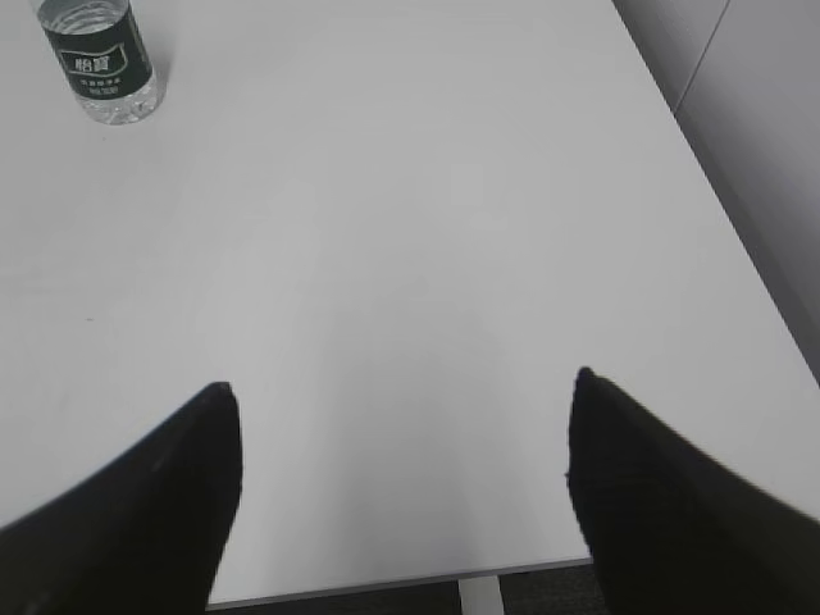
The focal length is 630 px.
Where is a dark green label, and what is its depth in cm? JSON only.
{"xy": [98, 62], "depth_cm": 43.8}
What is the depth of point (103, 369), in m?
0.360
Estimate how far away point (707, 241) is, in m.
0.444
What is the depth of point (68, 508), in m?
0.078
